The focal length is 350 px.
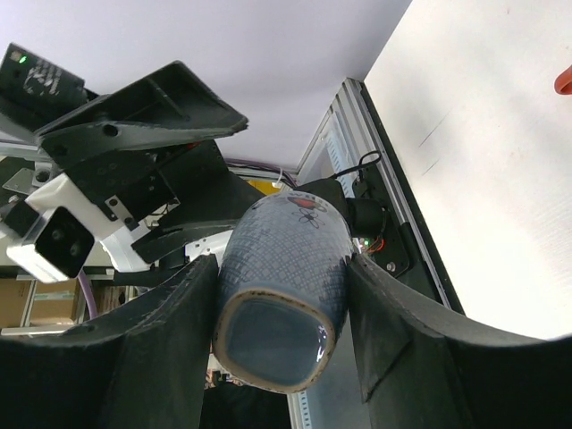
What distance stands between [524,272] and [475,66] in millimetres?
244

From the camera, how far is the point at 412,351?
0.224 feet

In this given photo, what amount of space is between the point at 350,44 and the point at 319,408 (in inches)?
28.52

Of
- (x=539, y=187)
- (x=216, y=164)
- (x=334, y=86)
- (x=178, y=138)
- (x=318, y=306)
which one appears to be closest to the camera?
(x=318, y=306)

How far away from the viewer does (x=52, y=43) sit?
0.561m

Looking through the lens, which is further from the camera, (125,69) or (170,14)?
(125,69)

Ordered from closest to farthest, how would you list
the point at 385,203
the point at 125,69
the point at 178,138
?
the point at 178,138 < the point at 385,203 < the point at 125,69

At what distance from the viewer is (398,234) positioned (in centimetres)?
51.7

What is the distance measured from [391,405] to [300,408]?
817 mm

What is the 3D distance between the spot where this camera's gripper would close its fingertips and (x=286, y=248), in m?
0.015

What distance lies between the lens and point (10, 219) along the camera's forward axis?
0.733ft

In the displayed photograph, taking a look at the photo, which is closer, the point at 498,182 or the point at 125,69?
the point at 498,182

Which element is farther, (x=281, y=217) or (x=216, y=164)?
(x=216, y=164)

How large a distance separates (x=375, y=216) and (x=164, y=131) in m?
0.397

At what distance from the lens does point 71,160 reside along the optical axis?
214 mm

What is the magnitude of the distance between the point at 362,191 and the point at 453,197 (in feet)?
0.631

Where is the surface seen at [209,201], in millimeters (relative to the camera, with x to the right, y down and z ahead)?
(-61, -14, 276)

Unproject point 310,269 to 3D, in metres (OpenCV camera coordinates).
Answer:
(0.009, 0.019, 0.129)

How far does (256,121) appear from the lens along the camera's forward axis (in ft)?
2.522

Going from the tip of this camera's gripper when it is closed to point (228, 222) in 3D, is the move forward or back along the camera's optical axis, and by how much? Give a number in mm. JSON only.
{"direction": "forward", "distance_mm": 107}

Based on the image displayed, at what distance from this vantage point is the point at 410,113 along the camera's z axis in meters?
0.511

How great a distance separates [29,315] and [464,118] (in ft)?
11.849

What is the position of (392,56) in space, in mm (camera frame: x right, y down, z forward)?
(171, -262, 559)

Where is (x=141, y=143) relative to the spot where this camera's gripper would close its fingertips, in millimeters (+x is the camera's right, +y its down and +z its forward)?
(-87, -64, 62)

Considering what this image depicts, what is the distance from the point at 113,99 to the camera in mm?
218

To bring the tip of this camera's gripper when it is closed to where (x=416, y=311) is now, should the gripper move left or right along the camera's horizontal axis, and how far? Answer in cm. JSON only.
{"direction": "right", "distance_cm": 3.2}

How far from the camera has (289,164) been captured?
0.910 m
